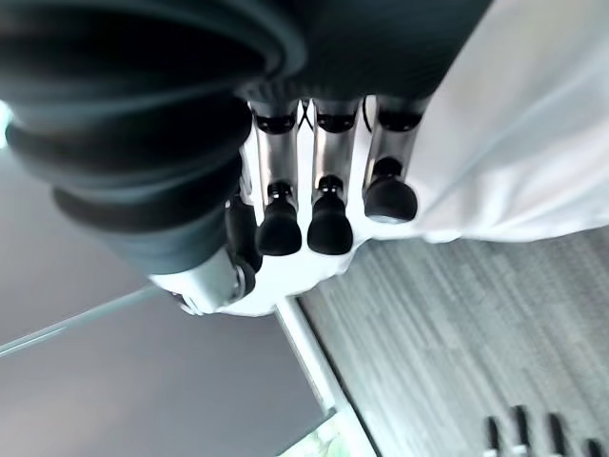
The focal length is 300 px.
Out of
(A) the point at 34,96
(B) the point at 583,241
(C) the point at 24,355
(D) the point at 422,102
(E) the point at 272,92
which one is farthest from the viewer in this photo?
(C) the point at 24,355

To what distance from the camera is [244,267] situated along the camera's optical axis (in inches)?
4.91

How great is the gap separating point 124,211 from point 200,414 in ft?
3.687

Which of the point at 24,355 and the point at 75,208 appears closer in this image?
the point at 75,208

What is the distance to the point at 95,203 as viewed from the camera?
0.212ft

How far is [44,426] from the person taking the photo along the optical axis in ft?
2.807

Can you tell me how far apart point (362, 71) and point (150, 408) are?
114.6 centimetres

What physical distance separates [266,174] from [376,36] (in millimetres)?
70

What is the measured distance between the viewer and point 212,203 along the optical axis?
0.074 meters

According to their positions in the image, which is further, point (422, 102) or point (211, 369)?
point (211, 369)

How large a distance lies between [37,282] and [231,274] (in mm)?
1116

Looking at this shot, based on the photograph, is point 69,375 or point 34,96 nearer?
point 34,96

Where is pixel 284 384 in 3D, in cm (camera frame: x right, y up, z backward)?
(-2.3, -52.9, -112.8)

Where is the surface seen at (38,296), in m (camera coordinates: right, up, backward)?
(-0.772, -0.164, -0.922)

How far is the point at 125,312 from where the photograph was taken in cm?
101.5

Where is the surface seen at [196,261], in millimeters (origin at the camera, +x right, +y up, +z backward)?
(-27, -5, -85)

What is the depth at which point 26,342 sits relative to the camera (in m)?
0.884

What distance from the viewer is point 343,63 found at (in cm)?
6.9

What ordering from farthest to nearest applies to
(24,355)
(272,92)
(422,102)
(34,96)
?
(24,355) > (422,102) > (272,92) > (34,96)

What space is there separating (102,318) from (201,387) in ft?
1.303

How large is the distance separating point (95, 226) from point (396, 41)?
0.262 feet

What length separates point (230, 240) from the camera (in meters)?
0.141

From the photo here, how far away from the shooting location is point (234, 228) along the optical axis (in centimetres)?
14.9
